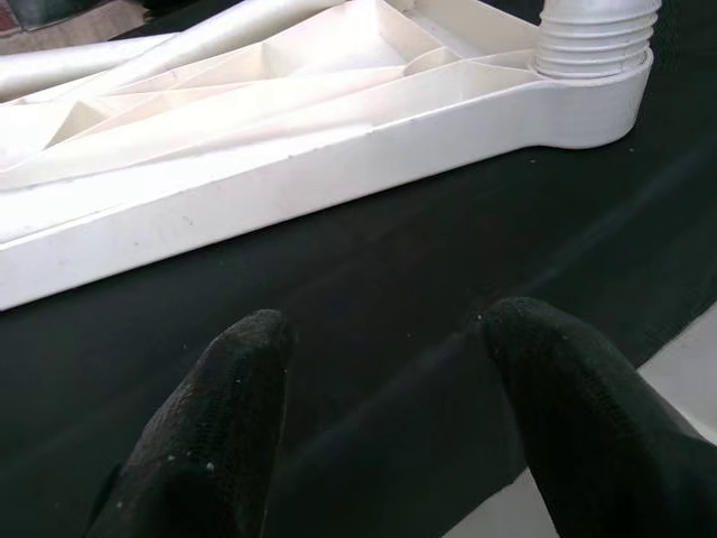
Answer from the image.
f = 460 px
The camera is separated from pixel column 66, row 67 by 339 mm.
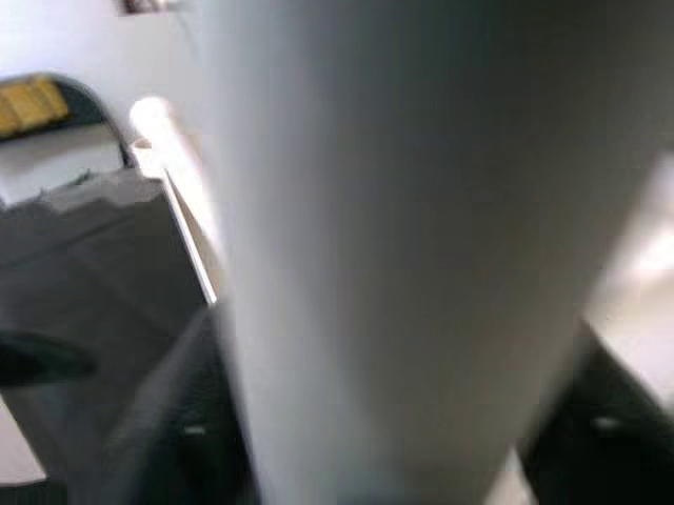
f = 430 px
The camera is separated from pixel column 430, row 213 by 47 mm.
